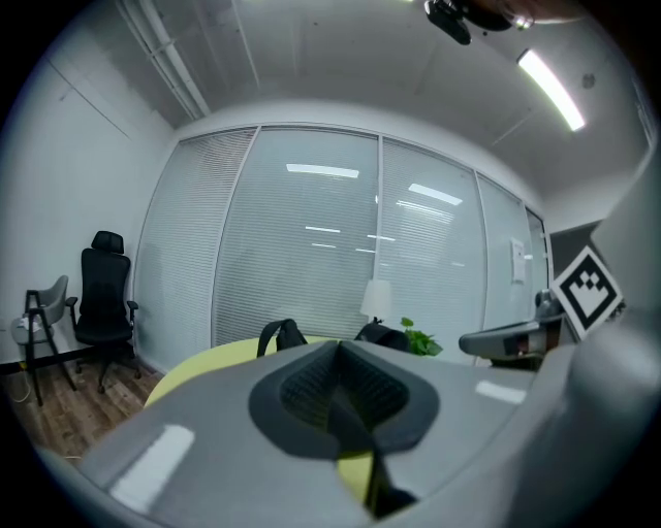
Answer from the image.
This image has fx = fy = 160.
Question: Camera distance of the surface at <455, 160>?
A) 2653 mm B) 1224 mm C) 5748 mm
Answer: B) 1224 mm

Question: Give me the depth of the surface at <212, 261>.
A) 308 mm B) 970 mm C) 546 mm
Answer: B) 970 mm

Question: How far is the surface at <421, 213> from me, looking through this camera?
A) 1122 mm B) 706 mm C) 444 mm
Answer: A) 1122 mm

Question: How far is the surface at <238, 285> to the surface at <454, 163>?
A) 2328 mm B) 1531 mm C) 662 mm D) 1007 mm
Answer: A) 2328 mm

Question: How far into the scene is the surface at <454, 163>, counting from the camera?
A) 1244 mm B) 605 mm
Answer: A) 1244 mm

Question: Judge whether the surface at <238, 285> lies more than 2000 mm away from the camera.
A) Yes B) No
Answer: B) No

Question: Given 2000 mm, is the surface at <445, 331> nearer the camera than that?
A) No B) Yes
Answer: B) Yes

